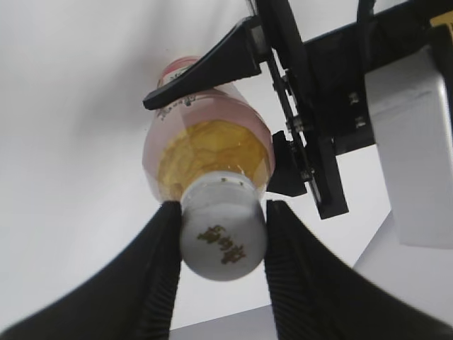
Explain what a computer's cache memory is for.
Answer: Cache memory keeps frequently used data close to the processor so it can be reached faster.
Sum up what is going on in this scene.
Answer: Dark gripper fingers reach in from the bottom edge around a pale, rounded item with brown markings. Just behind it is a rounded shape in pink and yellow-orange, and black mechanical parts with a white panel come in from the right. The background is a plain, pale surface.
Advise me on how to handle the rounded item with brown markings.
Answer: Grip it gently and evenly.
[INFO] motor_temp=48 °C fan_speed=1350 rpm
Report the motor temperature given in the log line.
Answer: 48 °C
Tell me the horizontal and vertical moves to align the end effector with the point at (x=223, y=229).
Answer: Correction is 0.1 centimeters left and 0.9 centimeters up.
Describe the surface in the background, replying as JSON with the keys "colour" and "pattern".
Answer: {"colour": "pale grey-white", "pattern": "plain"}
